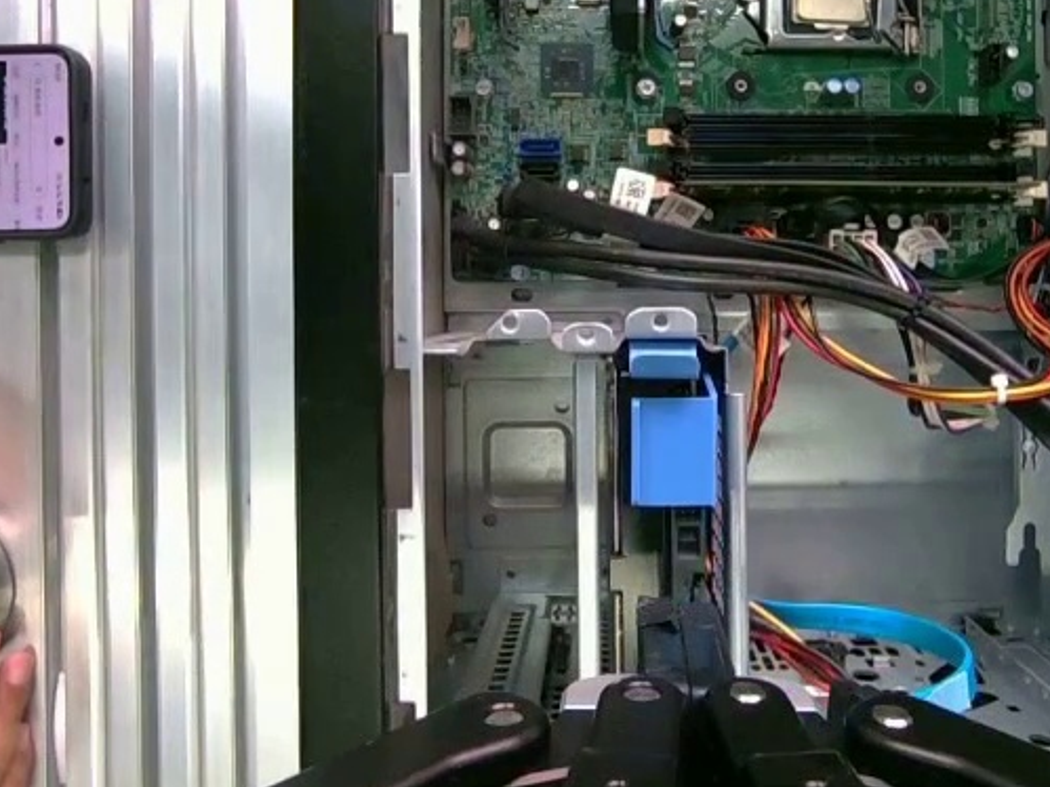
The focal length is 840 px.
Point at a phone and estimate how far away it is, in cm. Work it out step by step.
Position in the image: (19, 139)
Endpoints: (24, 45), (24, 238)
Apparent span = 238 - 45 = 193 px
True span ≈ 7.9 cm
Depth = focal length * true span / apparent span = 840 * 7.9 / 193 = 34.4 cm
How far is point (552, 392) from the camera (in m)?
0.35
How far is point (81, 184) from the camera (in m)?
0.34
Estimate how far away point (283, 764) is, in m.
0.35
